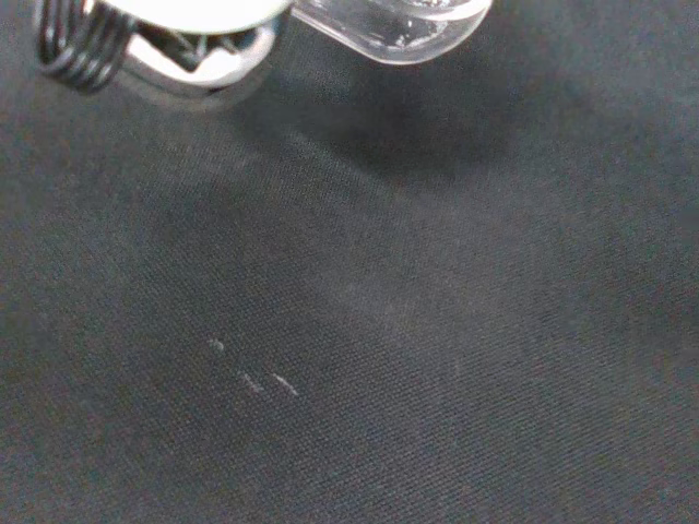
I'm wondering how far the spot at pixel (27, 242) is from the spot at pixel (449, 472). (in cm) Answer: 9.4 cm.
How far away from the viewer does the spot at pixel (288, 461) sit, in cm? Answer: 12.3 cm.
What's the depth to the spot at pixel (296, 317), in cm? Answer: 13.5 cm.
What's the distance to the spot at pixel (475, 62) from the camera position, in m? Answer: 0.169 m.
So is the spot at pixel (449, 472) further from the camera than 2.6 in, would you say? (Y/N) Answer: Y.
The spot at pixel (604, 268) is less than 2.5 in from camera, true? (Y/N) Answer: N.
